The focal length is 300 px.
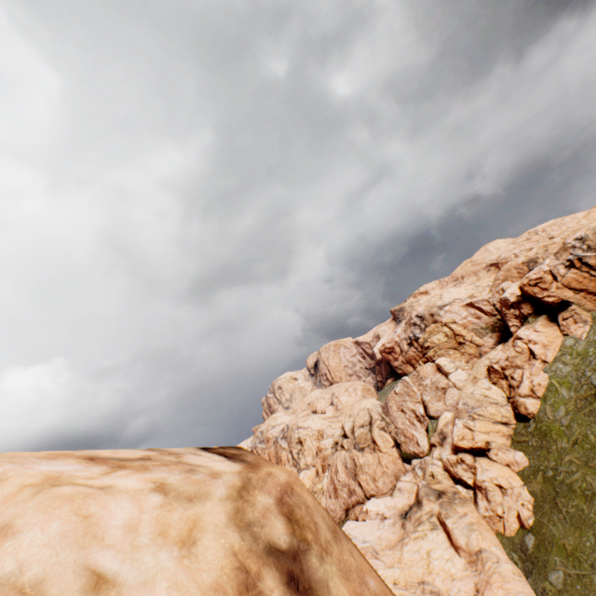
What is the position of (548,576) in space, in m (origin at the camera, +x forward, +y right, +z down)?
(17.66, 14.87, 16.53)

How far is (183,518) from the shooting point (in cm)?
131

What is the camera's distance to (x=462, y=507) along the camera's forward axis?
79.1ft

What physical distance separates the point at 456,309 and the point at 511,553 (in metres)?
28.0

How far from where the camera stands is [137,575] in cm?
102

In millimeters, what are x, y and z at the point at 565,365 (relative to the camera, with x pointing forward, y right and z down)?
(25375, 22798, 5749)

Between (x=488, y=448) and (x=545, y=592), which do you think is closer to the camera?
(x=545, y=592)

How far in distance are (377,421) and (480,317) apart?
19010 millimetres

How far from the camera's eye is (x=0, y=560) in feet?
3.05

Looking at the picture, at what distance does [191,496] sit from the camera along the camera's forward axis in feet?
4.73

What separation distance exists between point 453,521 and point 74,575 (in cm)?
3004

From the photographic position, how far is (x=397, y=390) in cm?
3834

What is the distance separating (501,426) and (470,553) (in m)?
10.7

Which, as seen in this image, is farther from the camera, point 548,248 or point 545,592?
point 548,248

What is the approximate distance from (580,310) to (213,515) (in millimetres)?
36470

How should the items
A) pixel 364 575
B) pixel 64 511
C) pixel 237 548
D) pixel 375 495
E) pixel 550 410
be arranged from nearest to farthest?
pixel 64 511, pixel 237 548, pixel 364 575, pixel 550 410, pixel 375 495

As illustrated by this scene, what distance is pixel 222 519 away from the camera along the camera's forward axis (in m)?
1.40

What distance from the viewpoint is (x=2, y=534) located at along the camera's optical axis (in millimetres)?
1004

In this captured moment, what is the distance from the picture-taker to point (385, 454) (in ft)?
113

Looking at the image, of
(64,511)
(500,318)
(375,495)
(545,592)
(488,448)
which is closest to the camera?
(64,511)

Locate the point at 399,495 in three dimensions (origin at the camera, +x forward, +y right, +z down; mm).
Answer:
(30094, 10298, 19984)

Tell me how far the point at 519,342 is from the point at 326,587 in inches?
1431

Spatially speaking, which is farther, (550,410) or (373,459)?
(373,459)
